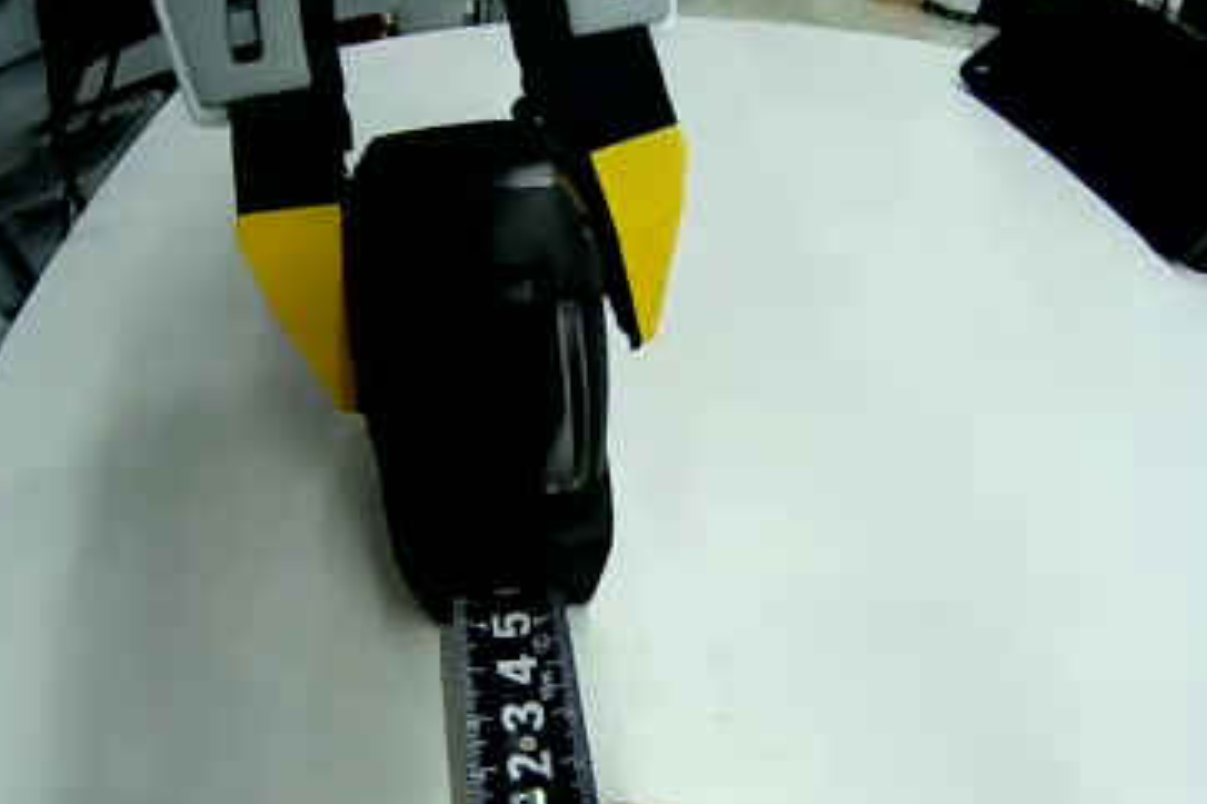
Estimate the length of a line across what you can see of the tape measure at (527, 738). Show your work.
True span ≈ 2.4 cm
Opposite edges: (455, 750), (583, 729)
Span in the image = sqrt((583 - 455)^2 + (750 - 729)^2) = 130 px
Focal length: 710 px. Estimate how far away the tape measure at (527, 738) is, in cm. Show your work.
Distance from the camera = focal length * true span / span in the image = 710 * 2.4 / 130 = 13.1 cm
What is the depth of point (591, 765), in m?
0.12
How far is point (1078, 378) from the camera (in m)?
0.20
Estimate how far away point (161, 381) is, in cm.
21.0
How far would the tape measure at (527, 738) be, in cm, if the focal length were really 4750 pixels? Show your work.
Distance from the camera = focal length * true span / span in the image = 4750 * 2.4 / 130 = 87.7 cm
